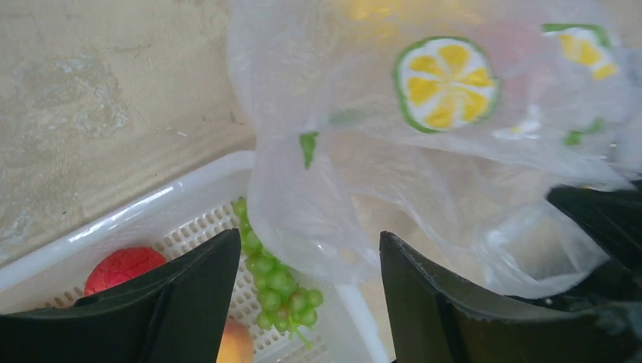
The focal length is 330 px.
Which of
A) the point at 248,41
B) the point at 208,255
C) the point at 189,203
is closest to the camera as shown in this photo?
the point at 208,255

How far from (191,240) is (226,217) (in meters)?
0.043

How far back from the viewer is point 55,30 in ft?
0.959

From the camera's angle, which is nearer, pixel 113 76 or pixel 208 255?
pixel 208 255

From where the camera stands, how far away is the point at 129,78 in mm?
312

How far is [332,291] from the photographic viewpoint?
0.299 meters

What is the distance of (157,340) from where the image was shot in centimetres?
7.4

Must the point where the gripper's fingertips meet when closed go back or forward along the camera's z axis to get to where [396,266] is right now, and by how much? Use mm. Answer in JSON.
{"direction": "back", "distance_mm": 34}

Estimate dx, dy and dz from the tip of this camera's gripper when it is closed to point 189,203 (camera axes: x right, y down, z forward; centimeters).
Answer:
(-11.0, -0.7, 13.3)

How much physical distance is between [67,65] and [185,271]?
317 millimetres

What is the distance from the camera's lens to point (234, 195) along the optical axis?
33.0cm

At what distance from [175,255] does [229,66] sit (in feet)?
0.670

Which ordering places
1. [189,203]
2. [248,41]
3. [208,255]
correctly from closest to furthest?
[208,255]
[189,203]
[248,41]

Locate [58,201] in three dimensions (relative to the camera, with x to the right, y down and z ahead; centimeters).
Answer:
(-25.8, 1.7, 30.9)

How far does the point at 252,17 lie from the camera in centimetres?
33.0

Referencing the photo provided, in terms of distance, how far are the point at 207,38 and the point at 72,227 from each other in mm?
230

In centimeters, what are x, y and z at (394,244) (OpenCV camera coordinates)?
(2.5, 2.2, 12.1)

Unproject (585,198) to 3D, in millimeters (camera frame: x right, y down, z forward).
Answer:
(205, 11, 254)

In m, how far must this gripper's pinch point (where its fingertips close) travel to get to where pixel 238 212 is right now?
0.197

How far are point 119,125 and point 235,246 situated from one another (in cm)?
25.3

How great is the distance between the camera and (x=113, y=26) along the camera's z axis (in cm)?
30.3

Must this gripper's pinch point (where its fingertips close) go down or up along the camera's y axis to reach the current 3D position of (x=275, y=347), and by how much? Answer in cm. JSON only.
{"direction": "down", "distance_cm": 16.0}

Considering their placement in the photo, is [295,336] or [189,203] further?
[295,336]

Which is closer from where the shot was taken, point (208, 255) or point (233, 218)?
point (208, 255)

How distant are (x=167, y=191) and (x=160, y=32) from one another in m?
0.179

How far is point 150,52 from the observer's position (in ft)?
1.028

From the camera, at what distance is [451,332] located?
66 millimetres
